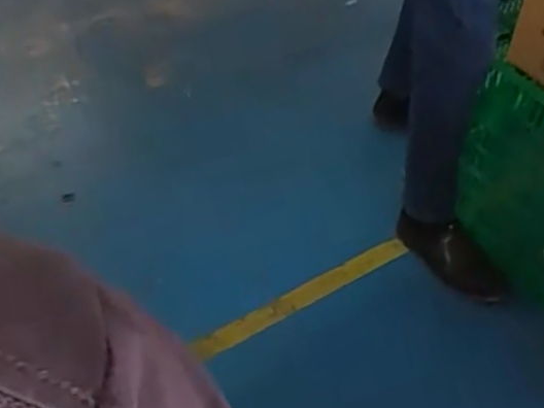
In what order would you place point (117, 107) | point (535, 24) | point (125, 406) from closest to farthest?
point (125, 406) < point (535, 24) < point (117, 107)

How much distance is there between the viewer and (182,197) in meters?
2.07

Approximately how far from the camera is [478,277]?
1383mm

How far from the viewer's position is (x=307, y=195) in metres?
2.07

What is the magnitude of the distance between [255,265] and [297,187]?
1.016 ft

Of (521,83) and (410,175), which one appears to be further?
(410,175)

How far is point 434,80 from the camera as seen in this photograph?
4.373ft

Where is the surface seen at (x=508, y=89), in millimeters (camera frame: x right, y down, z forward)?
(431, -209, 1281)

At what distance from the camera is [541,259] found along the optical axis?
4.386 ft

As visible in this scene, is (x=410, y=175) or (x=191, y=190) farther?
(x=191, y=190)

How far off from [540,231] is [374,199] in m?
0.72

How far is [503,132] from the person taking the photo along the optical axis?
1.32m

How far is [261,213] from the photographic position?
2.10 m

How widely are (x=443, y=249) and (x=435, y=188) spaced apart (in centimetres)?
12.7

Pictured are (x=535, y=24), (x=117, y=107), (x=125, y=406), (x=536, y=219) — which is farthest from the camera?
(x=117, y=107)

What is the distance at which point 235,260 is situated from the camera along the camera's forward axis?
2.19m

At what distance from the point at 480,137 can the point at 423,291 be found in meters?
0.32

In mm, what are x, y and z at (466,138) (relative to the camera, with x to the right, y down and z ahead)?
(378, -127, 1372)

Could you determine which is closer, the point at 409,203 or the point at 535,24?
the point at 535,24

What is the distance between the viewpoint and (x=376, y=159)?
1985mm

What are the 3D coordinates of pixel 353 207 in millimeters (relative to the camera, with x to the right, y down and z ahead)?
(237, 11, 2050)

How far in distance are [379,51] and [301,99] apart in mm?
250

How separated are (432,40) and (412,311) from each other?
0.51 metres
